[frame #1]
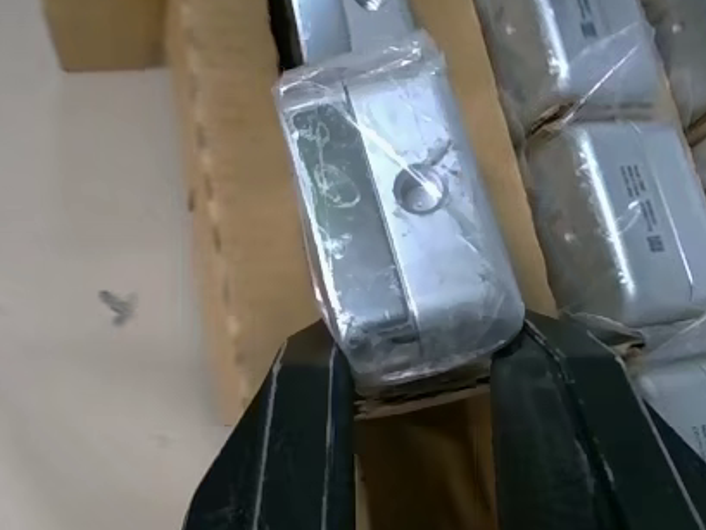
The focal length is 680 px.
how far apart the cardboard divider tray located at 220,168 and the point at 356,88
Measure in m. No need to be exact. 0.03
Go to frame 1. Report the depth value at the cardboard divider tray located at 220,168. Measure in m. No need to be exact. 0.11
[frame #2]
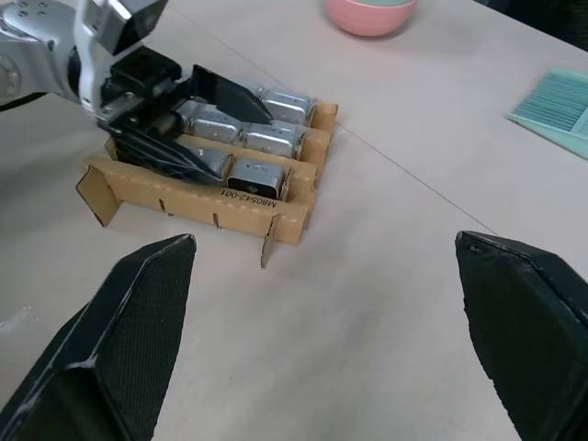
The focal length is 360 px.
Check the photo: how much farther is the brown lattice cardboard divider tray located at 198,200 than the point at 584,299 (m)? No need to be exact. 0.21
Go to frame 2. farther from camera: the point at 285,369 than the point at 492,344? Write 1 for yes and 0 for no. 1
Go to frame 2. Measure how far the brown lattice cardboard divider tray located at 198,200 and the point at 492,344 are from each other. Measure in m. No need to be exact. 0.23
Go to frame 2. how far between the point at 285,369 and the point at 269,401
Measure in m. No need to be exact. 0.02
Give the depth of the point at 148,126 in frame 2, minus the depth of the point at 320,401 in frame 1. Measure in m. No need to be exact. 0.18
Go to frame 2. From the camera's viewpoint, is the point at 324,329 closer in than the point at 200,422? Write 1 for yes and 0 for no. 0
